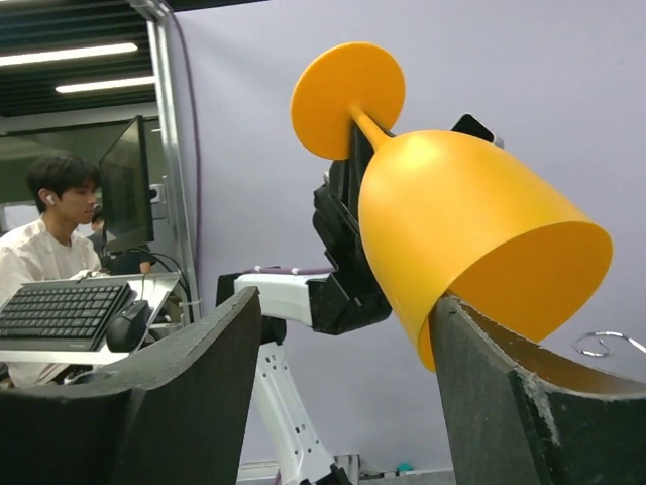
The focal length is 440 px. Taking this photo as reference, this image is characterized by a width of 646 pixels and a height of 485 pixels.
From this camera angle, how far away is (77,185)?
1546 mm

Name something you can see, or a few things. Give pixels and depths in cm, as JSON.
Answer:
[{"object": "bowl", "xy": [468, 221], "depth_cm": 13.8}]

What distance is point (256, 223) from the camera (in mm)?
876

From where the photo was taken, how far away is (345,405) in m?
0.877

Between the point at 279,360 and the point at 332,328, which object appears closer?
the point at 332,328

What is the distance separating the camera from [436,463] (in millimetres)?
855

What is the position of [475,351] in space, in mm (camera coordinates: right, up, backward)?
(32, -23, -89)

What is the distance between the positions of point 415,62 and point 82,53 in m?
3.431

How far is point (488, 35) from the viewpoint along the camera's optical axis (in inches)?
32.37

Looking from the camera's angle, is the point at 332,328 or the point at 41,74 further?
the point at 41,74

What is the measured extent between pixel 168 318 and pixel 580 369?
876 millimetres

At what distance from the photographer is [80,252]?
173.5 centimetres

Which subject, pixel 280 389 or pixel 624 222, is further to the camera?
pixel 624 222

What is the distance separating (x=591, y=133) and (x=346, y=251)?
2.143ft

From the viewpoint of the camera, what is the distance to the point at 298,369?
88.0 centimetres

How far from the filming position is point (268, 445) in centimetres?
88.7

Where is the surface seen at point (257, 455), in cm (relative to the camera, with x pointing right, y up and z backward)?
(-13.1, -43.2, -89.1)

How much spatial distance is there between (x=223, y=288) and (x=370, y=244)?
1.563ft
